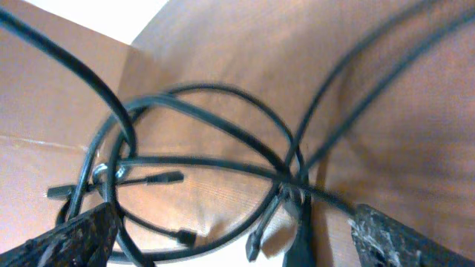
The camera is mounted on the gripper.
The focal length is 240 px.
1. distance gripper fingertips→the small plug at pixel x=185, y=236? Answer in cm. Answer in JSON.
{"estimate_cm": 21.5}
